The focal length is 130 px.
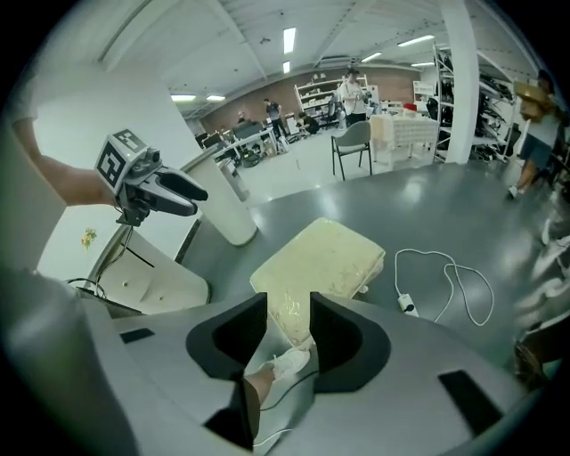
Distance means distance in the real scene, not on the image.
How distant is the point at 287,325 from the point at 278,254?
0.696 feet

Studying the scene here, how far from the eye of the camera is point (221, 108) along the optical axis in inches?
166.97

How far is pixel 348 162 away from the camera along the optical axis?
2127 mm

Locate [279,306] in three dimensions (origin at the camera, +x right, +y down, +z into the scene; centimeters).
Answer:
(-1.7, 20.6, 32.0)

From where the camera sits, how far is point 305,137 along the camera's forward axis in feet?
14.131

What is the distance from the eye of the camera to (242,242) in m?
1.107

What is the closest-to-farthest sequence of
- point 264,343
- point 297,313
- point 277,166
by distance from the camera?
point 297,313 < point 264,343 < point 277,166

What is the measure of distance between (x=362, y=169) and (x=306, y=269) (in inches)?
84.58

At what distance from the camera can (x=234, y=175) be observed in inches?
81.65

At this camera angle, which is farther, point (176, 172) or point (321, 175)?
point (321, 175)

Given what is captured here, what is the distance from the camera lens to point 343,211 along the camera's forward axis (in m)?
1.031

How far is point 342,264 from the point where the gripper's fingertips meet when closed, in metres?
0.283

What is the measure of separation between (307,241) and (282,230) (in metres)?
0.684

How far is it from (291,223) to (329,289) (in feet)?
2.773

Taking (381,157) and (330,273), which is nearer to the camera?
(330,273)

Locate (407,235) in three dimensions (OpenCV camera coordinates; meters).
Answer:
(0.804, 0.055, 0.713)

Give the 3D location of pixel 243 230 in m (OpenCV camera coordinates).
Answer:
(-0.343, 0.023, 1.063)

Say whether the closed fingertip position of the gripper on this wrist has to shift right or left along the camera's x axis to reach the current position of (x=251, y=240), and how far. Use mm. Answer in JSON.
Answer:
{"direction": "left", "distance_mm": 289}

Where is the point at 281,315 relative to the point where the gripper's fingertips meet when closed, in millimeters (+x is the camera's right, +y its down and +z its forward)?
(-3, 171, 198)

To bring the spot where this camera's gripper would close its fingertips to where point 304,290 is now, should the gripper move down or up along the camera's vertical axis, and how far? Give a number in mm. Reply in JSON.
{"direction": "down", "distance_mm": 109}

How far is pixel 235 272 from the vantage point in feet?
3.145

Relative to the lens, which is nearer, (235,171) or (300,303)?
(300,303)

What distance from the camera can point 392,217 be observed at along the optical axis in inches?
32.99

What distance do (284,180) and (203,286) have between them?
6.910ft

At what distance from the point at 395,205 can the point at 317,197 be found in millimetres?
690

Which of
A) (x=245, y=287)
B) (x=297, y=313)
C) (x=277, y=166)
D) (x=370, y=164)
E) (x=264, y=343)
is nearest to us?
(x=297, y=313)

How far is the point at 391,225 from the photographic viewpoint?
2.633 feet
